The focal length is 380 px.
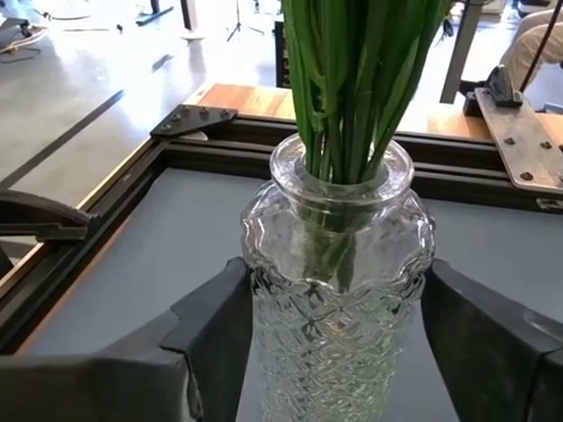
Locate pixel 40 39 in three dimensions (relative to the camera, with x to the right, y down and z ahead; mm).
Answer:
(-2041, -1457, 3324)

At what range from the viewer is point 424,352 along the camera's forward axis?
194 mm

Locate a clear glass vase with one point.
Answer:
(334, 270)

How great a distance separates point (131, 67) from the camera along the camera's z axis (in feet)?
9.406

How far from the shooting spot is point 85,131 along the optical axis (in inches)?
83.29

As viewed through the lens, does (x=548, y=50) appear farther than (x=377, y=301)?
Yes

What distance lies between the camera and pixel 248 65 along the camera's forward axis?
2.898 meters

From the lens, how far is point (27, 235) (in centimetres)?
23.5

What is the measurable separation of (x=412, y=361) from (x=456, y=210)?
0.138 meters

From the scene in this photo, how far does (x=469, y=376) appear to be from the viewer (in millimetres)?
76

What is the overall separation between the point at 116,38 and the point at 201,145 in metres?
3.641

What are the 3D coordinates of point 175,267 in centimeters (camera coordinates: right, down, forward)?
(-6.7, 3.6, 24.3)

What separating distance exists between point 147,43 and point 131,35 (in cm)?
28.0

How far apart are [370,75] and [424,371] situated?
168mm

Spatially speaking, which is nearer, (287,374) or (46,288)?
(287,374)

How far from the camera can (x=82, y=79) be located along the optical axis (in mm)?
2684

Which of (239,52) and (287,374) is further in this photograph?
(239,52)

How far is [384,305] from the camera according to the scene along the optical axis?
91 millimetres
